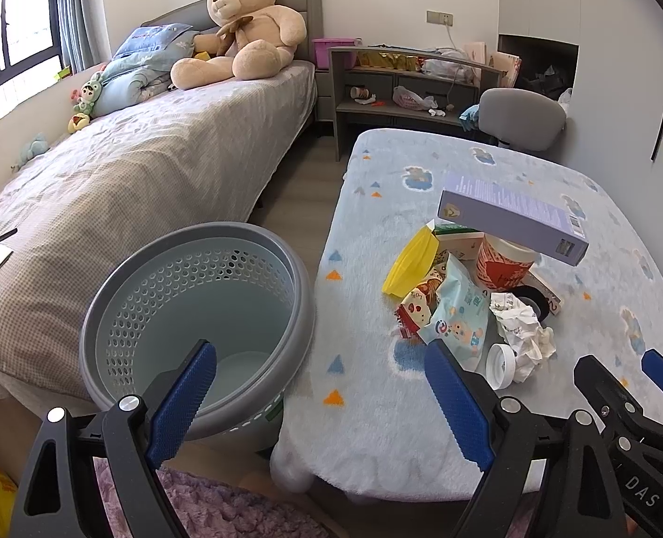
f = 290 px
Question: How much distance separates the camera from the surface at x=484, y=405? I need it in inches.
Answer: Depth: 2.7 in.

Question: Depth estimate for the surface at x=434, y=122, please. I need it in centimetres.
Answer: That's 122.9 cm.

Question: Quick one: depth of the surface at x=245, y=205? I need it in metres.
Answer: Close to 0.928 m.

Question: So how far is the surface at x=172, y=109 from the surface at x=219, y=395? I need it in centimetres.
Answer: It's about 86.3 cm.

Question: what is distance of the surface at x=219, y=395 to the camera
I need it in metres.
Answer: It's about 0.413 m away.

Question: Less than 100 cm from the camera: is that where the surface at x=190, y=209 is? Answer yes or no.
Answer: yes

